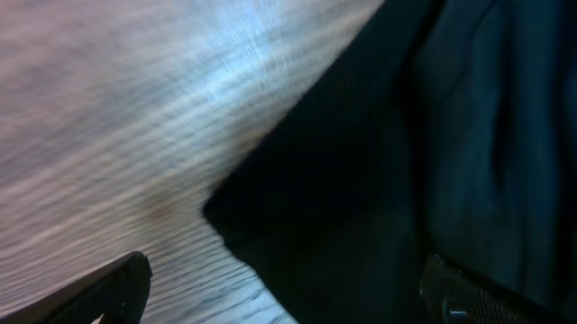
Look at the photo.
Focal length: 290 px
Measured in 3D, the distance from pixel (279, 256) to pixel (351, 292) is 3.7 centimetres.
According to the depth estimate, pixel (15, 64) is 10.4 centimetres from the camera.
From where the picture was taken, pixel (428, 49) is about 11.2 centimetres away.
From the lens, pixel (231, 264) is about 12.1 centimetres away.
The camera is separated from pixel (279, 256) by 12.2 centimetres.
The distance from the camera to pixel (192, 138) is 11.2 centimetres.
